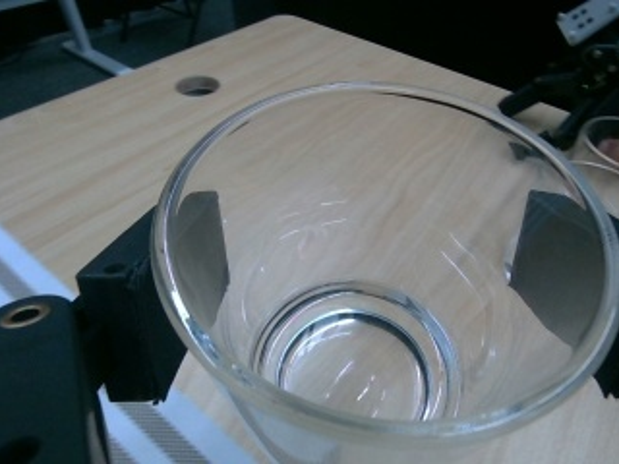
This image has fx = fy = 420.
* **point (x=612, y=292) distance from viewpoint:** 68 millimetres
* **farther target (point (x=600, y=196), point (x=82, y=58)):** Point (x=82, y=58)
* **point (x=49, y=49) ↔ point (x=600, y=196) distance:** 2470 millimetres
